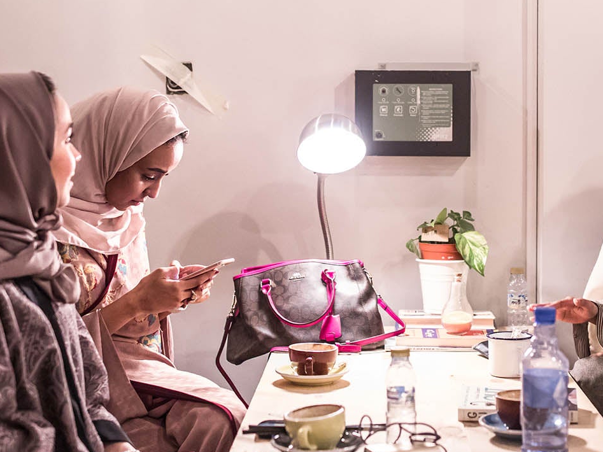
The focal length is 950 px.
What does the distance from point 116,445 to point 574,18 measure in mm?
2100

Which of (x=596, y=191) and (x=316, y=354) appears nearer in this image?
(x=316, y=354)

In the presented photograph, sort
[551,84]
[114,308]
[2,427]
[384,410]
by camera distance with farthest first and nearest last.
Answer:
1. [551,84]
2. [114,308]
3. [384,410]
4. [2,427]

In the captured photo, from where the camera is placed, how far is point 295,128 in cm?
344

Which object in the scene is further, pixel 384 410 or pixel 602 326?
pixel 602 326

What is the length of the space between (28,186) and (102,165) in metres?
0.86

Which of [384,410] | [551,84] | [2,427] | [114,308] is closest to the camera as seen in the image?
[2,427]

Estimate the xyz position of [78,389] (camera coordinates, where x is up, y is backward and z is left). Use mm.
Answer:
(-296, -1836, 408)

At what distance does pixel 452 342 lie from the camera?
276 cm

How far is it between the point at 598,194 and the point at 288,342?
3.91 feet

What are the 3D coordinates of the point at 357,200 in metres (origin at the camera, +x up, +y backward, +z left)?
(0.09, -3.44, -0.20)

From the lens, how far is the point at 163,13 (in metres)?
3.44

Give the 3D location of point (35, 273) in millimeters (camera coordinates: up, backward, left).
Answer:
(-80, -1750, 468)

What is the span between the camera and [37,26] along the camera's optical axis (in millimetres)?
3477

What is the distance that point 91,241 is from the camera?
253cm

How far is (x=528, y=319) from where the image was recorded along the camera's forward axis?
309 cm

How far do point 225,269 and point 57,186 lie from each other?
1594mm

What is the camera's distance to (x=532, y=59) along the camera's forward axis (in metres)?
3.33

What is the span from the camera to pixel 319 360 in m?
2.25

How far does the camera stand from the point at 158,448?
8.10 ft

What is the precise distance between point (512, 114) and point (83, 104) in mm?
1506

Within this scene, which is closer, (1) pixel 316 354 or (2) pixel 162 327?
(1) pixel 316 354

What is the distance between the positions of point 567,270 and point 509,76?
71cm
